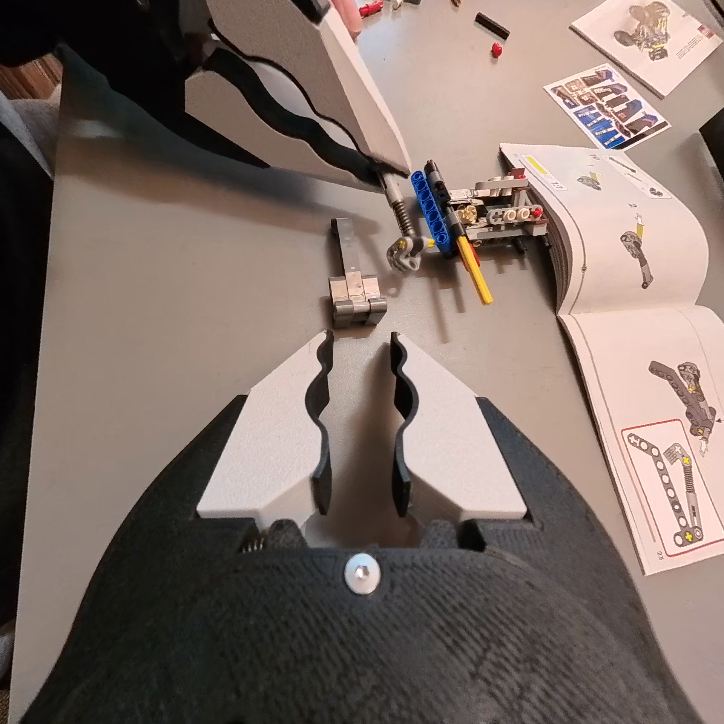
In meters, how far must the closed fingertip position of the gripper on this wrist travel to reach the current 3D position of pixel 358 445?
0.055

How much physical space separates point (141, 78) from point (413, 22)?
9.00 inches

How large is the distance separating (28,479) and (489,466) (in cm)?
18.0

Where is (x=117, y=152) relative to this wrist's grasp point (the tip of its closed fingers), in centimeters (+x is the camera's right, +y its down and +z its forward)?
(-13.5, -10.1, 1.5)

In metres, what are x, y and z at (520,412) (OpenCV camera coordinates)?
(0.084, 0.027, 0.161)

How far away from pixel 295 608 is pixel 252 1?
172 mm

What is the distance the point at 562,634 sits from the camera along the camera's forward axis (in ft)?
0.142

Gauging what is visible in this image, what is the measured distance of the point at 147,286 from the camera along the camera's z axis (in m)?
0.150

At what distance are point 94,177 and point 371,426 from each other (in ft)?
0.644

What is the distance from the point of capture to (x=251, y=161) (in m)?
0.152

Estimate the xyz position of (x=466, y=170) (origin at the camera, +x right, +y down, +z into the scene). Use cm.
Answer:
(7.0, -12.9, 20.4)

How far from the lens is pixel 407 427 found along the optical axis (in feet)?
0.270

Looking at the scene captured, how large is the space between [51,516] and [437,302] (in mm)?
196

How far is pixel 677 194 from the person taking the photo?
0.748 feet

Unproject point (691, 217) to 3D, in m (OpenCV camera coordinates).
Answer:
(0.208, -0.092, 0.192)

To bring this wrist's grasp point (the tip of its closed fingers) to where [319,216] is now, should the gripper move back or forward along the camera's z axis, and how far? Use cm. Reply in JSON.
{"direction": "forward", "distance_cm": 2.4}

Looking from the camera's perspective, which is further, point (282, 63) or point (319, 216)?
point (319, 216)

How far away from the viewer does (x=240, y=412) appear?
0.284 ft

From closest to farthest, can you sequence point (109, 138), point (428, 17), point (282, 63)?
point (282, 63), point (109, 138), point (428, 17)

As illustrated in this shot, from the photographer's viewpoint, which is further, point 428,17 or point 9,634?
point 428,17

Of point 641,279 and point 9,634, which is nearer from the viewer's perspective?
point 9,634

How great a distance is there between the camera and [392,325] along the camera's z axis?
164 millimetres

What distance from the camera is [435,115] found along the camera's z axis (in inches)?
8.44

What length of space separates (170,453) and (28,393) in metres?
0.072

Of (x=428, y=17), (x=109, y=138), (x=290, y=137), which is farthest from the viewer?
(x=428, y=17)

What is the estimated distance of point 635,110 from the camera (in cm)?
25.0

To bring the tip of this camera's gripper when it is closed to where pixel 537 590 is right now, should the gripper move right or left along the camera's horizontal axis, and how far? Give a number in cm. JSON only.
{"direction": "right", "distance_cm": 2.8}
